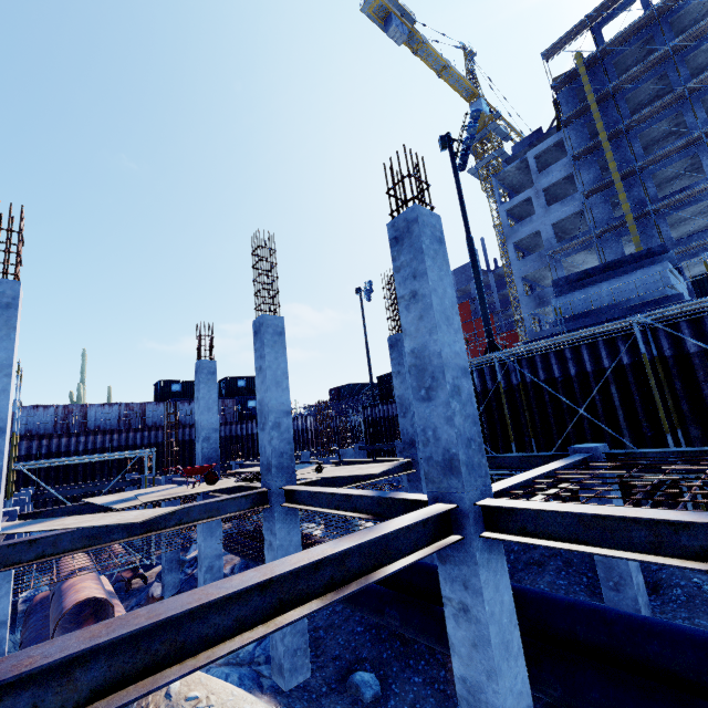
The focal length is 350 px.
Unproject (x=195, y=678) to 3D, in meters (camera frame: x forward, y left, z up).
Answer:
(3.88, 1.74, -3.55)

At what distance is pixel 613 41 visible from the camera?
102ft

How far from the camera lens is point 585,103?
32.1 m

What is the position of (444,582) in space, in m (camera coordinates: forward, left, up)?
(4.45, -1.13, -2.87)

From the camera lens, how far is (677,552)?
3027 mm

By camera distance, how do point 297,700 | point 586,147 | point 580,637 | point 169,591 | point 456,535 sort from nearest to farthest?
point 456,535
point 580,637
point 297,700
point 169,591
point 586,147

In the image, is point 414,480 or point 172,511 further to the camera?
point 414,480

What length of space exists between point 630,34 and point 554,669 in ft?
151

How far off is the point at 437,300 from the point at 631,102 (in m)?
43.1

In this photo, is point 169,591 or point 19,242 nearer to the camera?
point 19,242

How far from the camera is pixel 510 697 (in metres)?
3.93

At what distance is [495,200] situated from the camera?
52.2 metres

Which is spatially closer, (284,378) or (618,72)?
(284,378)

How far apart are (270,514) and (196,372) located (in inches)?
266

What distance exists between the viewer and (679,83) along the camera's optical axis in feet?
93.5

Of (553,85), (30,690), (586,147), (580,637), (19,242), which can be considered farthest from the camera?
(553,85)

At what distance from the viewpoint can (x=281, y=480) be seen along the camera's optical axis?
8.10m

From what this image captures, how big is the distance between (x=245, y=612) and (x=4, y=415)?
547 cm

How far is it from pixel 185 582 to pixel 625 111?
1844 inches

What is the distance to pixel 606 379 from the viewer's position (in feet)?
36.8

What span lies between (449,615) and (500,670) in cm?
69

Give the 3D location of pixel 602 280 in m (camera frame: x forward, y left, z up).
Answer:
(14.74, -10.34, 3.06)

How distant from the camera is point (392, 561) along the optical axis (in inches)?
145
